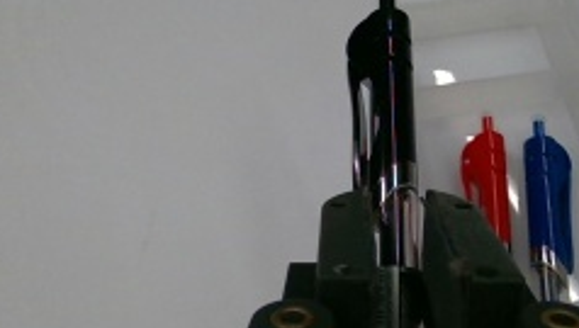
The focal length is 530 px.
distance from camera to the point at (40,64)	25.6cm.
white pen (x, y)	Not in the image.
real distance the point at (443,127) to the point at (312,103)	5.4cm.
